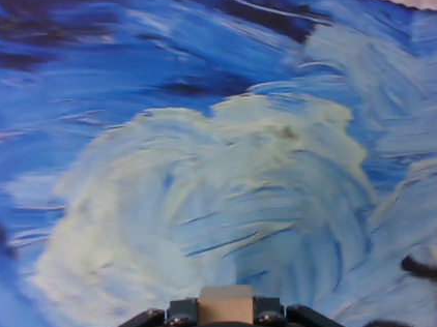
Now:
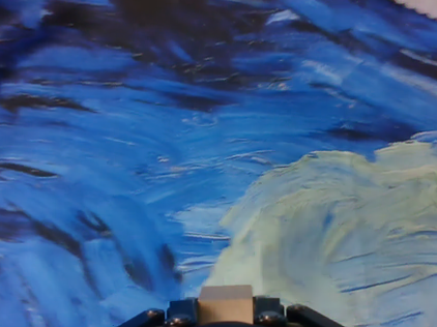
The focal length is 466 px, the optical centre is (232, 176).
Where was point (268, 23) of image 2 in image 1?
out of view
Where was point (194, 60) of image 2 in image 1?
[9, 14]
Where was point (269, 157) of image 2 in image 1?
[101, 118]
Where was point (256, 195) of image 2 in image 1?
[89, 159]
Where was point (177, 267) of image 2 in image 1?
[10, 242]
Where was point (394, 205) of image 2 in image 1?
[234, 162]
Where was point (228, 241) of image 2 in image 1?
[63, 211]
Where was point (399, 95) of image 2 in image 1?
[232, 45]
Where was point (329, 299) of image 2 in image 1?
[174, 264]
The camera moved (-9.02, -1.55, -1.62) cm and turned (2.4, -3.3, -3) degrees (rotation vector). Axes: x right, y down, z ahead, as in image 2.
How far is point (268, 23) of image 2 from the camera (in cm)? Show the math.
In image 1: out of view, so can't triangulate
Depth by eye ~ 31.5 cm
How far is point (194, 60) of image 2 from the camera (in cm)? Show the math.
In image 1: (9, 14)
Lens distortion: small
Without the rotation = (9, 14) rotated by (-2.4, 3.3, 3) degrees = (52, 29)
Shift in x = 52 - 194 = -142 px
Pixels from centre = 52 - 232 = -180 px
Depth = (focal length * move right - pixels from centre * move ahead) / shift = (466 * (-9.02) - (-180) * (-1.62)) / (-142) = (-4203.32 - 291.6) / (-142) = -4494.92 / (-142) = 31.7 cm
